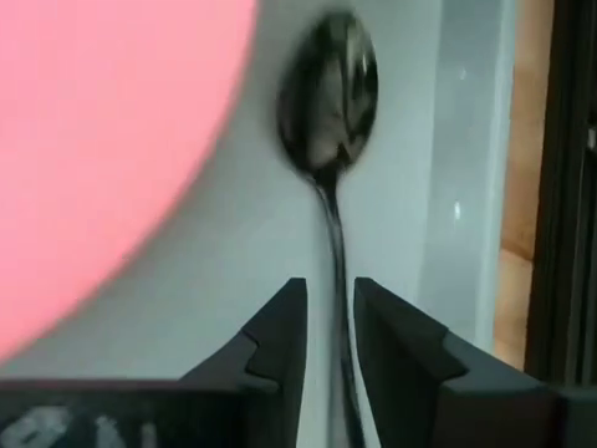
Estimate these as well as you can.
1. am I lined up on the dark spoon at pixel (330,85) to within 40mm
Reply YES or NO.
NO
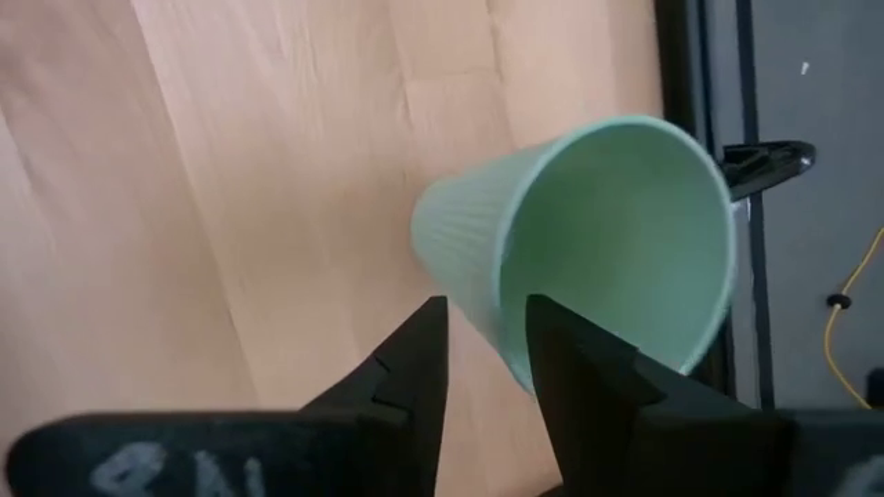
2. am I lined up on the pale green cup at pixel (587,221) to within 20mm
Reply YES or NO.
NO
